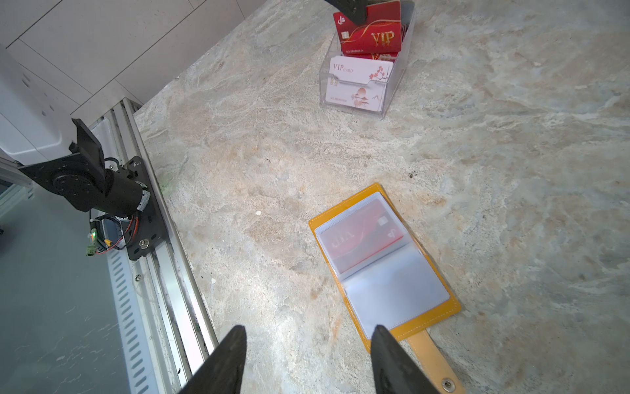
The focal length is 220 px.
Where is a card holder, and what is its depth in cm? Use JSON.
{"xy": [417, 323], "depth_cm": 22.9}
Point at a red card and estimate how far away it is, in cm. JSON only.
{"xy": [371, 33], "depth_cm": 29.6}
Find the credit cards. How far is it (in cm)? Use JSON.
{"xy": [361, 235], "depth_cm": 27.0}
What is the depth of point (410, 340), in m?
0.229
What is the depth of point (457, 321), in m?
0.226
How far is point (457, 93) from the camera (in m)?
0.305
